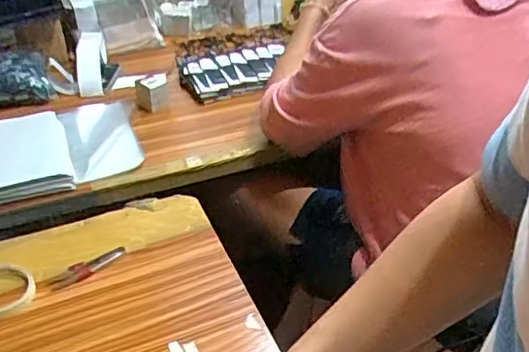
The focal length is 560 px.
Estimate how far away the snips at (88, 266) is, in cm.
73.5
